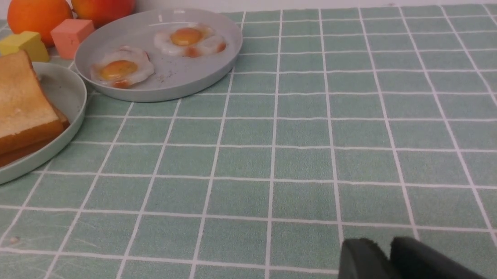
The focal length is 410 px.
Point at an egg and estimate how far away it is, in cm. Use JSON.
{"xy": [193, 41], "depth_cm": 48.3}
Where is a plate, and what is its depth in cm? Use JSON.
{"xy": [185, 75], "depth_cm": 43.9}
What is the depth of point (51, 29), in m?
0.495
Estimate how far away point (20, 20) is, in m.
0.489
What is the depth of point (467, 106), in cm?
36.0
